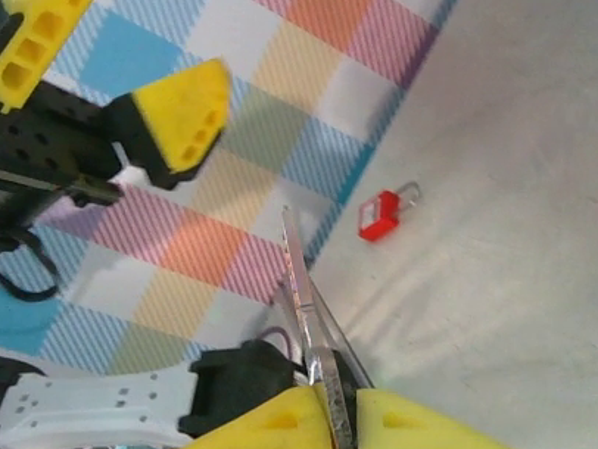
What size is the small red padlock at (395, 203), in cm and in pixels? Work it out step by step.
True span ~ 7.6 cm
Opposite edges: (358, 231), (417, 187)
Span in the image = sqrt((417 - 358)**2 + (231 - 187)**2) = 74 px
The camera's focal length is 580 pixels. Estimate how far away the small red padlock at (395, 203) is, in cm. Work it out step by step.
Depth = focal length * true span / span in the image = 580 * 7.6 / 74 = 59.6 cm
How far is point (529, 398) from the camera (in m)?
0.368
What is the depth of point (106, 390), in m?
0.468
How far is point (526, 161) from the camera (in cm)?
46.0
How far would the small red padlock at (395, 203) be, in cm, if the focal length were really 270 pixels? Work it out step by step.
Depth = focal length * true span / span in the image = 270 * 7.6 / 74 = 27.7 cm
